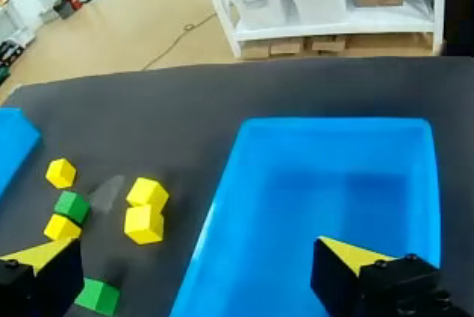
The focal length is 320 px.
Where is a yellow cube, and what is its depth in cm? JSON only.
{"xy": [143, 220], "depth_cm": 31.8}
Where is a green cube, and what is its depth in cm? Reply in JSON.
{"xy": [99, 296], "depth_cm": 27.1}
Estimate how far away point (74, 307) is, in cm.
30.3
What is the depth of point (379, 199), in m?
0.261
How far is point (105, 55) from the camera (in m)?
2.512
